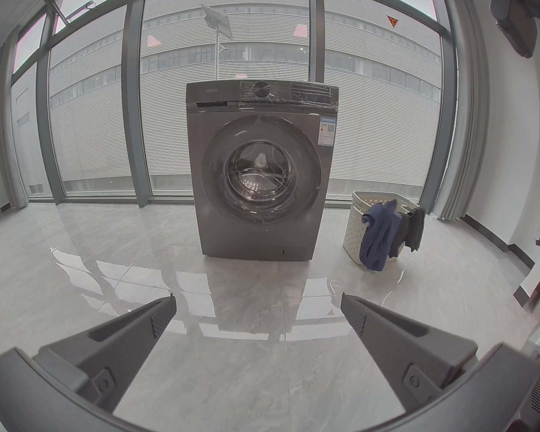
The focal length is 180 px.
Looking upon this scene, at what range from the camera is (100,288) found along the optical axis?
598 millimetres

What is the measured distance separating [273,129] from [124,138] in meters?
1.471

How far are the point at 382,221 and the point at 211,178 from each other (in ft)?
2.505

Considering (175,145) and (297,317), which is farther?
(175,145)

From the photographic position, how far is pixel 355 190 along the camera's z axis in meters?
1.609

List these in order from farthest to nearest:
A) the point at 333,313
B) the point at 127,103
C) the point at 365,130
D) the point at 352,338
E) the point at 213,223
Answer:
the point at 365,130
the point at 127,103
the point at 213,223
the point at 333,313
the point at 352,338

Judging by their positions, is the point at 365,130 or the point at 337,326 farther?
the point at 365,130

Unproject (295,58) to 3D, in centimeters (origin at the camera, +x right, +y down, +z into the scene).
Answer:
(21.3, -117.1, 104.3)

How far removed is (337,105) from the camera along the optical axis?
57.3 cm

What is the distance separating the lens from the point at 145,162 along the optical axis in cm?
133.3

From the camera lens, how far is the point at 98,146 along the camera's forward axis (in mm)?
1181

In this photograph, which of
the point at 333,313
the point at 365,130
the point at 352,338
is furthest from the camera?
the point at 365,130

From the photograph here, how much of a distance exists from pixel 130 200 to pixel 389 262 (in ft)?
7.118

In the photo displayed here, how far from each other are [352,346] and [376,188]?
151.2cm

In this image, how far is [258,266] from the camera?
2.939ft

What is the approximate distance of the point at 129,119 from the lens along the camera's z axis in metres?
1.034

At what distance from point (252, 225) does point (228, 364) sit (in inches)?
22.05

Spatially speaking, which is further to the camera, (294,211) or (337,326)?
(294,211)

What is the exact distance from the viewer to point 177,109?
3.826 feet

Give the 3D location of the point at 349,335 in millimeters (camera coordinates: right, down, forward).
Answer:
(307, 453, 572)

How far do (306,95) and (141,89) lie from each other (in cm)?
143.2

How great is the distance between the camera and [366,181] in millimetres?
1575

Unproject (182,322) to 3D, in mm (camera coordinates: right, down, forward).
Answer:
(-328, 412, 571)
